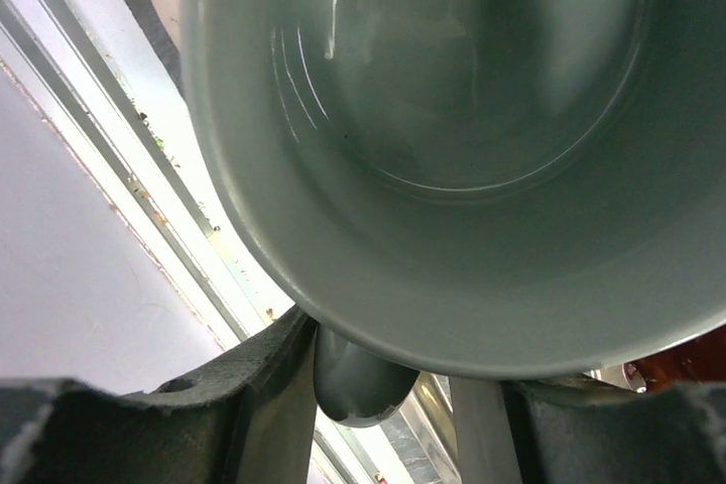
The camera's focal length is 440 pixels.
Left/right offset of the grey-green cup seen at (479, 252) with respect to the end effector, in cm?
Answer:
2.1 cm right
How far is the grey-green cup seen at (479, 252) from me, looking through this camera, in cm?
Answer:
9.2 cm
